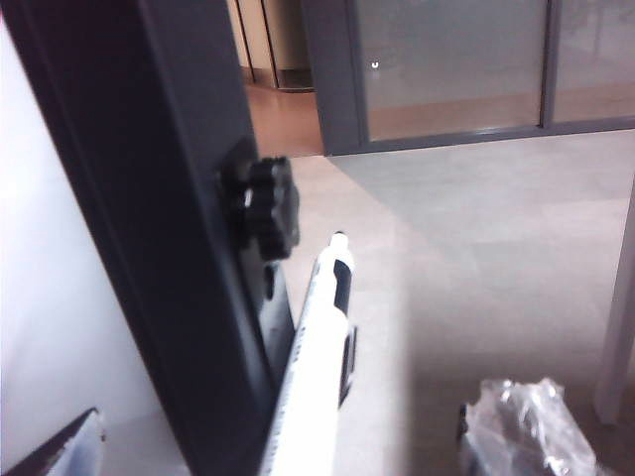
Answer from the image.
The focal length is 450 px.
[request] How far is the marker pen at column 323, row 338 from where the fingertips are?
[reply] approx. 1.5 inches
